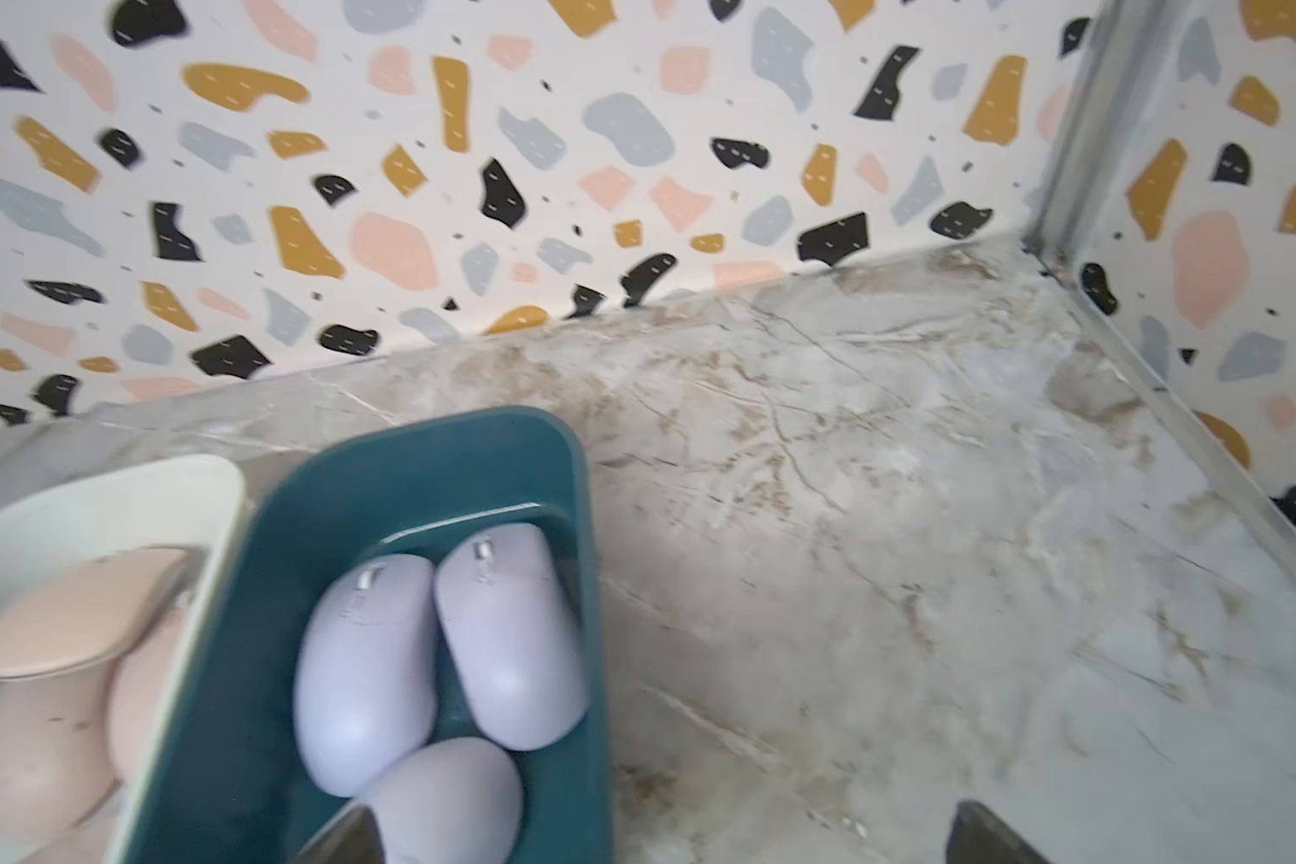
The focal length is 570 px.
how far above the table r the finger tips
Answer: 0.149 m
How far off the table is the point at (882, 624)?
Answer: 0.000 m
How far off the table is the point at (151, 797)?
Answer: 0.067 m
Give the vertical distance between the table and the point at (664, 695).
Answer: 0.000 m
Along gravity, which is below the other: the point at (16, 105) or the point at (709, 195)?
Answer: The point at (709, 195)
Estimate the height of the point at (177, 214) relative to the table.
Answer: 0.105 m
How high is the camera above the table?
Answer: 0.255 m
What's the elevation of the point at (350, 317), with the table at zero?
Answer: 0.018 m
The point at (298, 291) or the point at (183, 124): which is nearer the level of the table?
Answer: The point at (298, 291)
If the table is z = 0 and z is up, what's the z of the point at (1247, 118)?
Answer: 0.086 m
